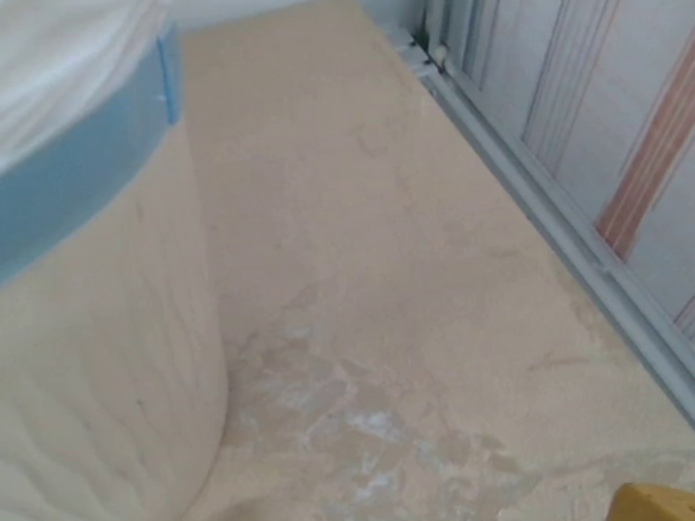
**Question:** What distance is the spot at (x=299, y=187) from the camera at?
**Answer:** Approximately 451 mm

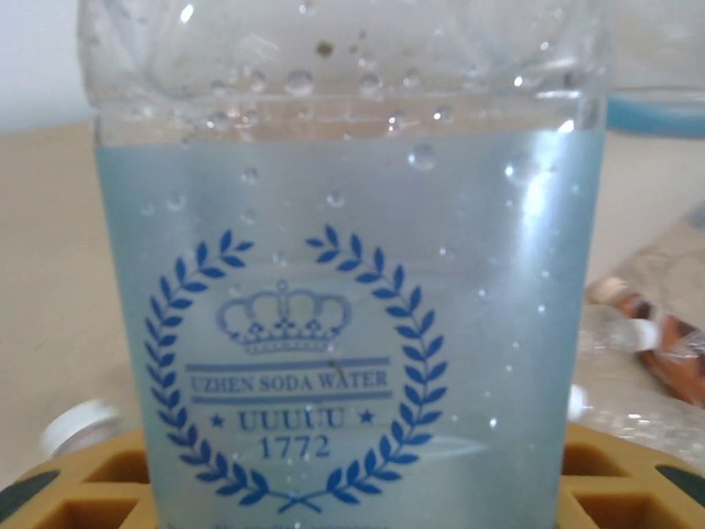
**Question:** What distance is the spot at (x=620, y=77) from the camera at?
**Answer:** Approximately 203 mm

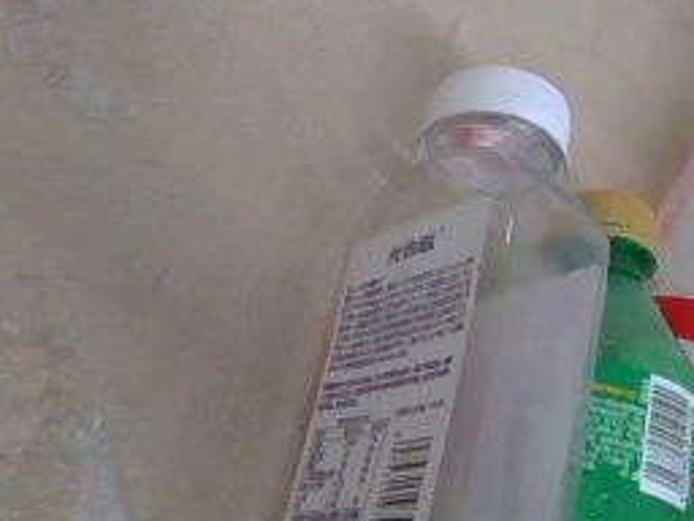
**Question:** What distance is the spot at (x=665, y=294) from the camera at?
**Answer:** Approximately 351 mm

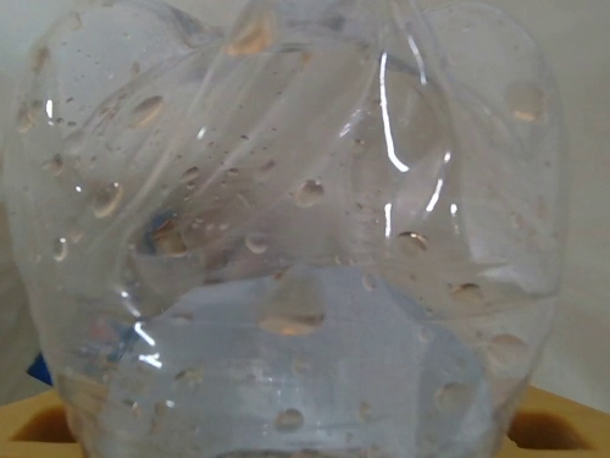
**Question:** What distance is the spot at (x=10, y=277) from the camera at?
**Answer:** Approximately 255 mm

